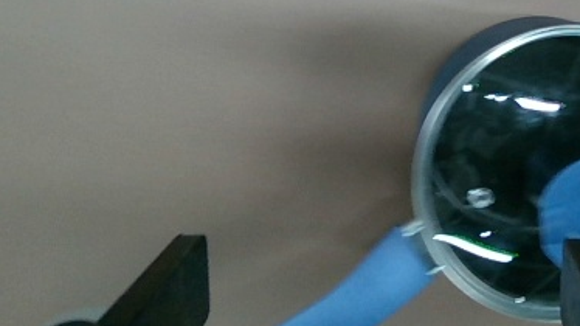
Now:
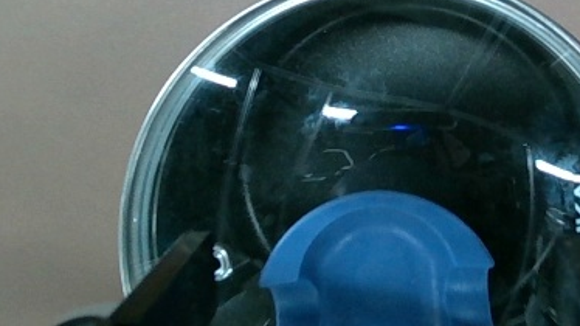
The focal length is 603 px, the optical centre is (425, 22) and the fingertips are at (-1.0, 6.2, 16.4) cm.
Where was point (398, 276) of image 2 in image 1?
out of view
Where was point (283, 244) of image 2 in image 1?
[550, 184]
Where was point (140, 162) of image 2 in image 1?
[429, 140]
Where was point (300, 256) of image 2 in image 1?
[558, 190]
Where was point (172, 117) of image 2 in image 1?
[447, 112]
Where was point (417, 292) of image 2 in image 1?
out of view
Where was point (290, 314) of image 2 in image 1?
[554, 218]
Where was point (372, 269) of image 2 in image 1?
out of view
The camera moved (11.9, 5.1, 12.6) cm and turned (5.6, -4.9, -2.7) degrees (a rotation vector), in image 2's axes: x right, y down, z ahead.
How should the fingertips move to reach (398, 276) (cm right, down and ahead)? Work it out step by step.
In image 1: out of view, so can't triangulate
Depth by eye ≈ 15.3 cm
Right of the camera = (x − centre x) × depth ÷ focal length = (398 − 425) × 15.3 ÷ 603 = -0.7 cm
Down from the camera = (y − centre y) × depth ÷ focal length = (276 − 22) × 15.3 ÷ 603 = 6.4 cm
From the fingertips = (right, down, depth) − fingertips = (-0.7, 6.4, 15.3) − (-1.0, 6.2, 16.4) = (0.3, 0.2, -1.1) cm
Would closing now pinch that exact spot? yes
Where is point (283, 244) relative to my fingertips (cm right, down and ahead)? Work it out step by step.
In image 1: (550, 184)
Lens distortion: small
Corrected for the turn = (550, 184) rotated by (-5.6, 4.9, 2.7) degrees = (600, 261)
Disparity in x = 600 − 283 = 317 px
Pixels from centre = 600 − 425 = 175 px
Depth = (focal length × move right − pixels from centre × move ahead) ÷ disparity = (603 × 11.9 − 175 × 12.6) ÷ 317 = (7175.7 − 2205) ÷ 317 = 4970.7 ÷ 317 = 15.7 cm
Right of the camera = (x − centre x) × depth ÷ focal length = (283 − 425) × 15.7 ÷ 603 = -3.7 cm
Down from the camera = (y − centre y) × depth ÷ focal length = (244 − 22) × 15.7 ÷ 603 = 5.8 cm
From the fingertips = (right, down, depth) − fingertips = (-3.7, 5.8, 15.7) − (-1.0, 6.2, 16.4) = (-2.7, -0.4, -0.7) cm
Would closing now pinch that exact spot? maybe
